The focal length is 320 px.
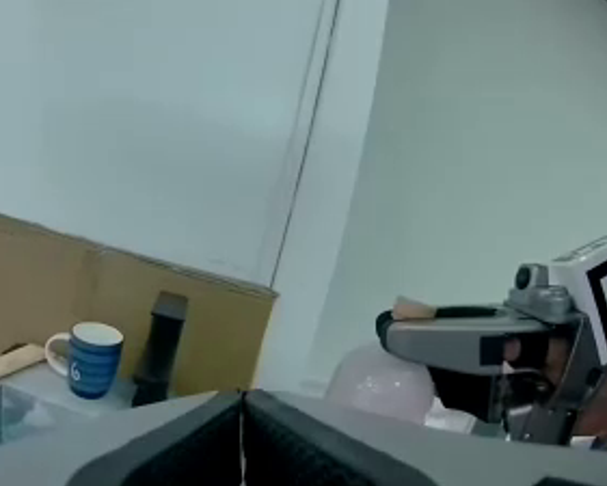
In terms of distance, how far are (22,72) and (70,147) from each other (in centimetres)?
19.8

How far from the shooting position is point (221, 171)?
20.99 inches

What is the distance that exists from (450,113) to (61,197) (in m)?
0.977

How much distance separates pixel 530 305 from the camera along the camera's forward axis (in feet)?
0.730

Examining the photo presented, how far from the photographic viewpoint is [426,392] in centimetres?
22.9

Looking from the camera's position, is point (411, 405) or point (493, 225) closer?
point (411, 405)

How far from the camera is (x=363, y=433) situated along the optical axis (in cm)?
7.8

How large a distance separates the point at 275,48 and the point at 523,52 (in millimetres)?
949

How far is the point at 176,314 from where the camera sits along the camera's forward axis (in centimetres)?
37.6

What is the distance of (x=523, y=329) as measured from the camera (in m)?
0.198

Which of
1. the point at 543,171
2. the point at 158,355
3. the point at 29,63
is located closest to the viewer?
the point at 158,355

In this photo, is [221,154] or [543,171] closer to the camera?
[221,154]

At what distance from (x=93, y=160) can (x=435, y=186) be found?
0.820 m

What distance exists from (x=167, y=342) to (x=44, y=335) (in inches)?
10.70

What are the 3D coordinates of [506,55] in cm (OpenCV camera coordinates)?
(68.6, -59.7, 92.5)

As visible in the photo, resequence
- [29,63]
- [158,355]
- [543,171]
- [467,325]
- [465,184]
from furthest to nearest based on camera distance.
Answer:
[543,171], [465,184], [29,63], [158,355], [467,325]

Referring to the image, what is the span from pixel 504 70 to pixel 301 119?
32.30 inches

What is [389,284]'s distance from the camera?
0.862 metres

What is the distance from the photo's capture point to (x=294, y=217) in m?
0.558

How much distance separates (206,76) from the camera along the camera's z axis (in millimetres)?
518

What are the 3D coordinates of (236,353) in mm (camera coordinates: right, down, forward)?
(-110, 190, 535)

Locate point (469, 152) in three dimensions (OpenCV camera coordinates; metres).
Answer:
(0.483, -0.254, 0.898)

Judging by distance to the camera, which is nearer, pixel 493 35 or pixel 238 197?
pixel 238 197
